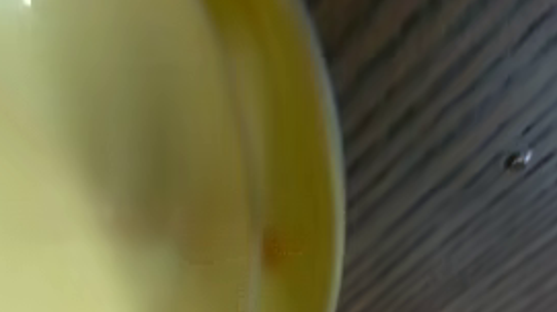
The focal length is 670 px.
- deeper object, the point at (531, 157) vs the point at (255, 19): the point at (531, 157)
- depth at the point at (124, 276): 118 mm
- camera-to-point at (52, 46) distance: 98 mm
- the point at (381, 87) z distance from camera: 111 mm
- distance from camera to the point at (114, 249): 115 mm
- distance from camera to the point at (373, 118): 114 mm
